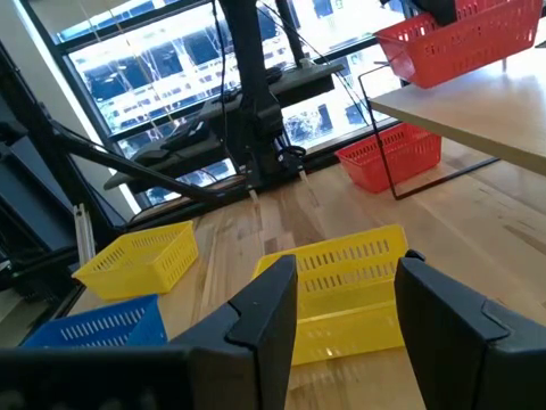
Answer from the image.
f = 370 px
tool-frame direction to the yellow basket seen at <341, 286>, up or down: down
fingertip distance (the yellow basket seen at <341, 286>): 292 millimetres
